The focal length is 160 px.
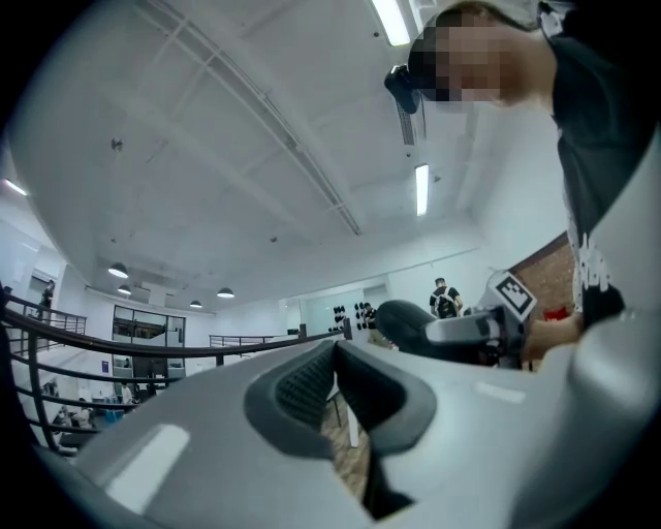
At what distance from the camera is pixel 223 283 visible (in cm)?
590.4

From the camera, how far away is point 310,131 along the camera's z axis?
1.73 m

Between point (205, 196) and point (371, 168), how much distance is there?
330.4 cm

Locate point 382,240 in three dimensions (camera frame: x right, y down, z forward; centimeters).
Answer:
(124.4, -62.3, 393.6)

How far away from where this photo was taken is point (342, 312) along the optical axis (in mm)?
5822

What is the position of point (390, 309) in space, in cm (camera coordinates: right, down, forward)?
(8.0, 6.5, 21.0)

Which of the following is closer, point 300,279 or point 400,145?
point 400,145

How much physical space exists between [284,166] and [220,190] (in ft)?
4.56

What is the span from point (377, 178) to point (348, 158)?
0.72 meters

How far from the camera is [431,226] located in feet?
11.49

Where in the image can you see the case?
(408, 322)

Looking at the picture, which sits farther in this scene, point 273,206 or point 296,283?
point 296,283

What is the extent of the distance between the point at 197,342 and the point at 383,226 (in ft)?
29.80

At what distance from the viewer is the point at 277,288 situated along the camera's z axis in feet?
15.93

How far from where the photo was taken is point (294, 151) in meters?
1.97

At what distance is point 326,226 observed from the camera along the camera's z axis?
162.88 inches

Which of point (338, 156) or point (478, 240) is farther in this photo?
point (478, 240)

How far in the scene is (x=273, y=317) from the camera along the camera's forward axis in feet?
16.10
